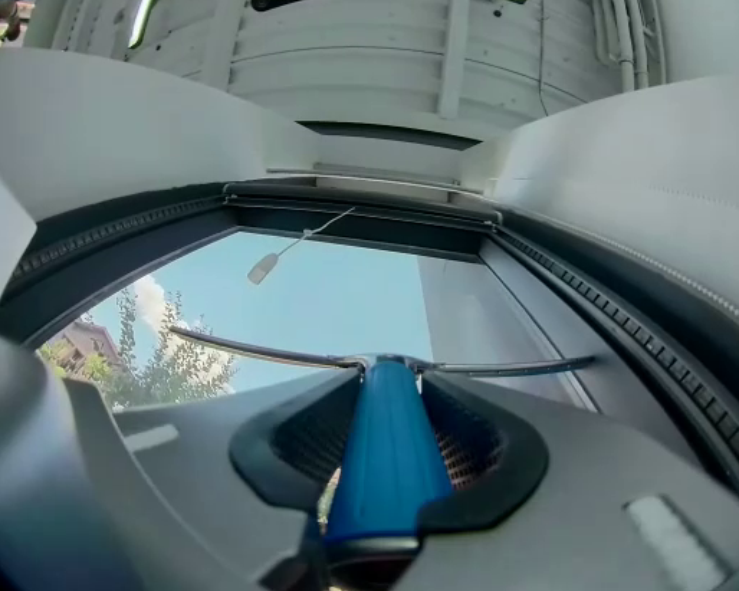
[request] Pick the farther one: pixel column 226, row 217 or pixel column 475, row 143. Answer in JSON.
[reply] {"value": "pixel column 475, row 143"}
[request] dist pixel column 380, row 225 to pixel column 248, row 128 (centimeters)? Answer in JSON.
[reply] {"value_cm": 51.4}
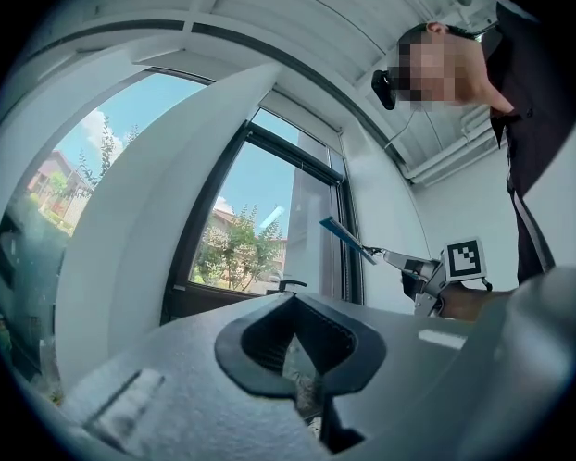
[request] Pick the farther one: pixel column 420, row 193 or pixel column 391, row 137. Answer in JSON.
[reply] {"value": "pixel column 420, row 193"}
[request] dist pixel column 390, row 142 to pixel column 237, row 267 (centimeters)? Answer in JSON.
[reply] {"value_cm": 193.1}
